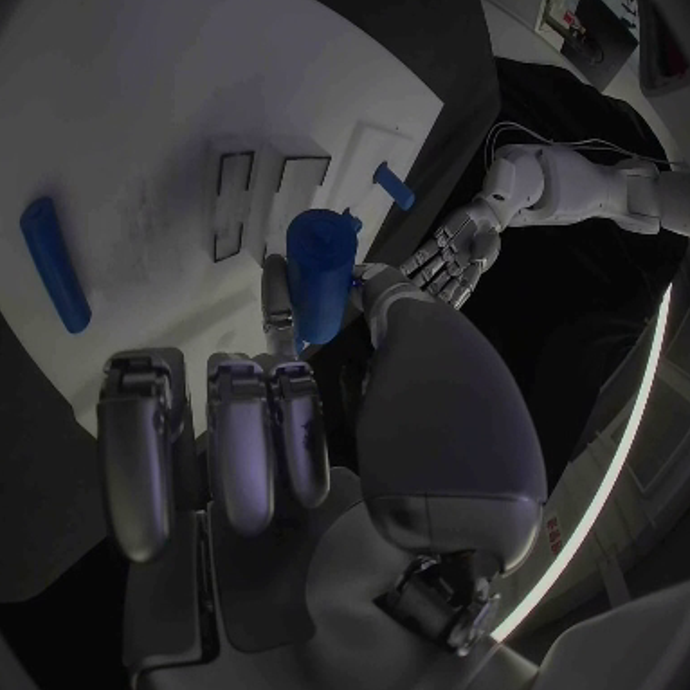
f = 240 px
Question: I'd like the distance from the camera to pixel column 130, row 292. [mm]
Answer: 92 mm.

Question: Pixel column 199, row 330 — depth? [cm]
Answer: 16.1 cm.

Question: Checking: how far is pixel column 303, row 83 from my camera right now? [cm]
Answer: 9.2 cm.

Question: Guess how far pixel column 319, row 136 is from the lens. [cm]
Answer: 12.5 cm.

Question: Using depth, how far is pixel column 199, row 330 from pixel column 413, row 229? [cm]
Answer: 50.0 cm.

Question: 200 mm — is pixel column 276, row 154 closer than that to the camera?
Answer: Yes.

